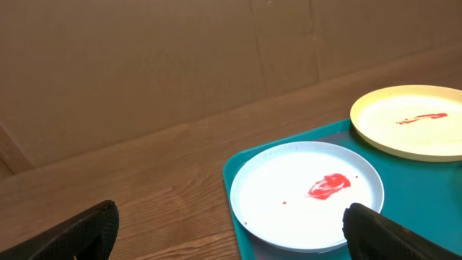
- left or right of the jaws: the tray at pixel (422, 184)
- Right
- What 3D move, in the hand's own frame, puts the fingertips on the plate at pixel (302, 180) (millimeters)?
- 98 millimeters to the right; 134 millimeters down; 192 millimeters forward
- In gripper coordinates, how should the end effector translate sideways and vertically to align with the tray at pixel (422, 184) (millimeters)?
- 230 millimeters to the right; 109 millimeters down
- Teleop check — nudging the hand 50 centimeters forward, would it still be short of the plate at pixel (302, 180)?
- Nope
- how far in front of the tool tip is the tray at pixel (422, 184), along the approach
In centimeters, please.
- Approximately 15 centimeters
